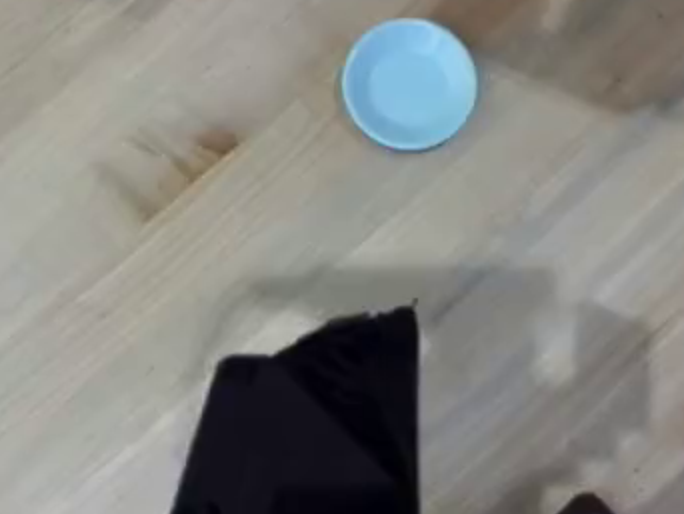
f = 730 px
Operator: Hey, how wide's the light-blue plate at (411,83) in m?
Robot: 0.081
Operator: Give me the depth of the light-blue plate at (411,83). Use m.
Robot: 0.435
